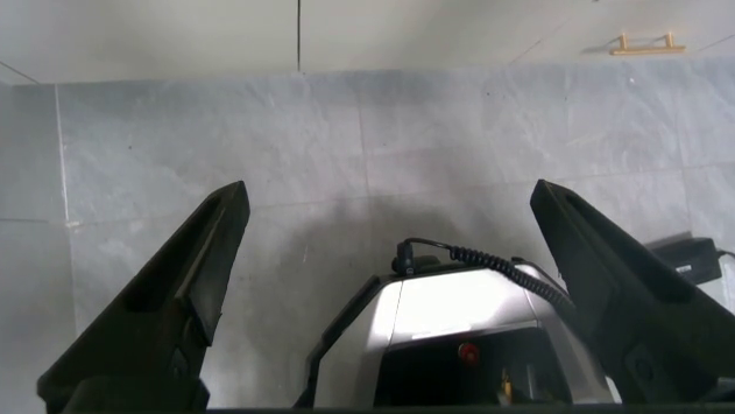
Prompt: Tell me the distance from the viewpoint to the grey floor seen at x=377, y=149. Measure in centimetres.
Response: About 77.5 cm.

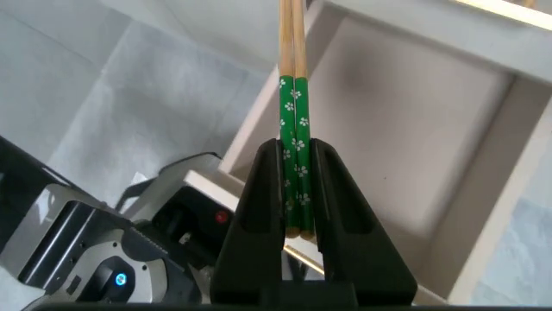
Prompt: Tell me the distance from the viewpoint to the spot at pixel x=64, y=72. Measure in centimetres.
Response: About 100.1 cm.

